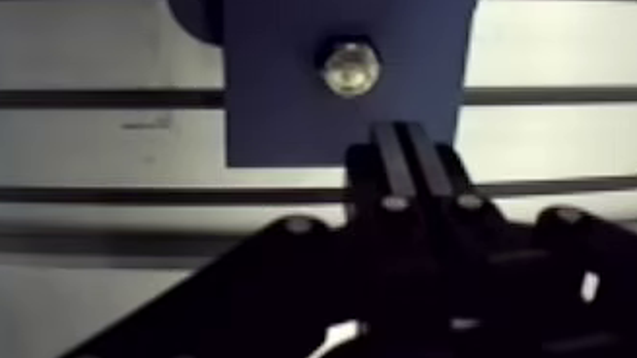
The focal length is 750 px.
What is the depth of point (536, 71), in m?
0.30
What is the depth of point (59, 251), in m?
0.34
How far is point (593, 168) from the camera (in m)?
0.33
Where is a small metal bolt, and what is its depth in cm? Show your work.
Pixel: (350, 69)
Opposite edges: (321, 70), (381, 70)
Apparent span = 381 - 321 = 60 px
Actual span: about 1.8 cm
Depth = focal length * actual span / apparent span = 750 * 1.8 / 60 = 22.5 cm
